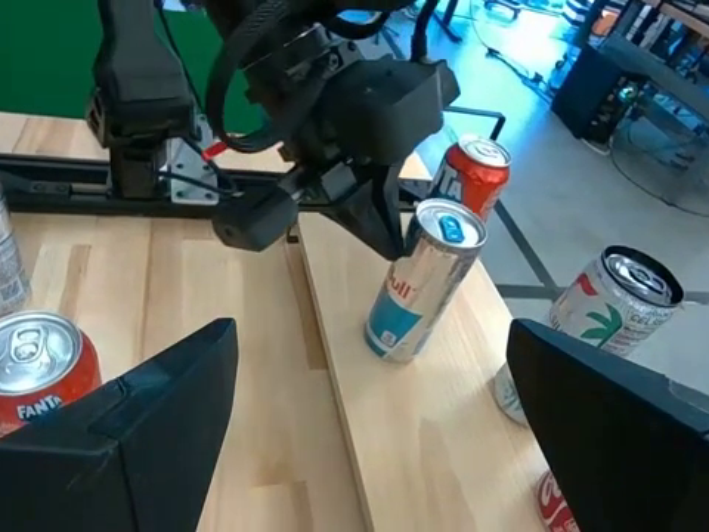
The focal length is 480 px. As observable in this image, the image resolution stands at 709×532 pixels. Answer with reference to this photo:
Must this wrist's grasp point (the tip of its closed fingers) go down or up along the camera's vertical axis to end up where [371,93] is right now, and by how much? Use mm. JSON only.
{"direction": "up", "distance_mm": 103}

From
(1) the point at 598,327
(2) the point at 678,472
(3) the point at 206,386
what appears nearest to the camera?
(2) the point at 678,472

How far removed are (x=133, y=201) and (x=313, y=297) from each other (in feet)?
0.74

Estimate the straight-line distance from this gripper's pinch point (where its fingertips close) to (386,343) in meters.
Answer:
0.29

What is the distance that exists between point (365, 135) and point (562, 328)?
195 mm

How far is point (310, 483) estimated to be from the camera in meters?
0.36

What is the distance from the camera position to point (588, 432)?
80 millimetres

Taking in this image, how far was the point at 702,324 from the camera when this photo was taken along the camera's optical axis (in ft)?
6.74

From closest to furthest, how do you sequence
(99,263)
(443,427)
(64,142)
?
(443,427) → (99,263) → (64,142)

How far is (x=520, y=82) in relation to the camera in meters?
3.74

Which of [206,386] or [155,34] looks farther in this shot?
[155,34]

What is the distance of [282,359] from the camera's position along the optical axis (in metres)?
0.43

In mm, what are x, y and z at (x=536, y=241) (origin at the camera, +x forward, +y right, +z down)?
(2196, 823, -111)

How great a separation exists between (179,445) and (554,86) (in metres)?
3.97

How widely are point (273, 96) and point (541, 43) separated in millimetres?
4547

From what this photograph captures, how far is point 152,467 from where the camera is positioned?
2.60 inches

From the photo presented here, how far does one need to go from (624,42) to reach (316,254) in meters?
3.49

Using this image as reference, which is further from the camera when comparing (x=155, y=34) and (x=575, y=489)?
(x=155, y=34)

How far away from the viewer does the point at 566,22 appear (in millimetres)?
4202

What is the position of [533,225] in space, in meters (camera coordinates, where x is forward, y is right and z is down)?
(2.283, 0.842, -0.192)

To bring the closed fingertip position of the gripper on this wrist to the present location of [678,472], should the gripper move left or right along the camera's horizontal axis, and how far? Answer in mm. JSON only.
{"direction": "right", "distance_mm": 35}

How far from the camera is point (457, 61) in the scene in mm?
3748

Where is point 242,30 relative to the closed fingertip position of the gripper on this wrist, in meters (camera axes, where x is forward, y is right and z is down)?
(0.127, -0.063, -0.136)

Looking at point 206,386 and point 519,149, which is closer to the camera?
point 206,386

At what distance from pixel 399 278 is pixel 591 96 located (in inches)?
128.74

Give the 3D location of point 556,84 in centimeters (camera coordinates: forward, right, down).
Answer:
(351.3, 146.6, -131.9)

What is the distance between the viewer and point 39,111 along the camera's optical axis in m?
1.31
